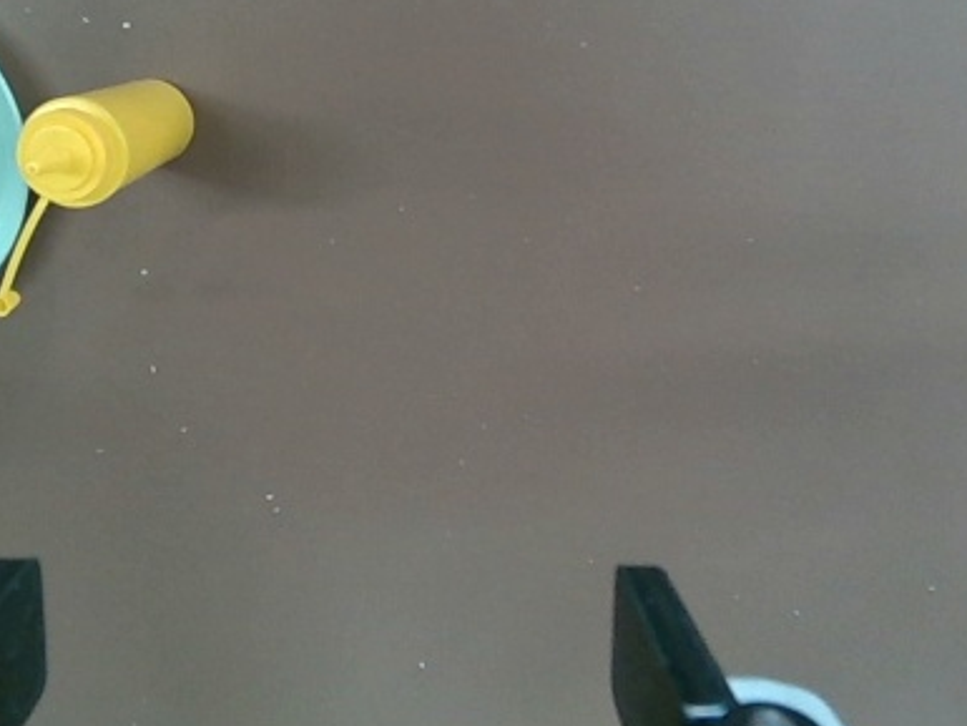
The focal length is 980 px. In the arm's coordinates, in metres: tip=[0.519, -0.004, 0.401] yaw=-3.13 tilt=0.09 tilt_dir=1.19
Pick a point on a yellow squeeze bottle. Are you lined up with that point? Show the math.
Yellow squeeze bottle: pixel (91, 141)
Going straight down, the gripper lands at: (400, 200)
Offset right in the image ≈ -0.124 m
Offset up in the image ≈ 0.050 m
Image right, in the arm's axes = (cos(yaw), sin(yaw)) = (cos(-3.13), sin(-3.13)) = (-1.000, -0.012)
Image up, in the arm's axes = (-sin(yaw), cos(yaw)) = (0.012, -1.000)
Move = offset right × image right + offset up × image up = -0.124 × (-1.000, -0.012) + 0.050 × (0.012, -1.000) = (0.125, -0.049) m
New position = tip + move = (0.519, -0.004) + (0.125, -0.049) = (0.644, -0.053) m
Length of the move = √(0.125² + (-0.049)²) = 0.134 m
Lined up (within 0.02 m)? 0.134 ≥ 0.02, so no
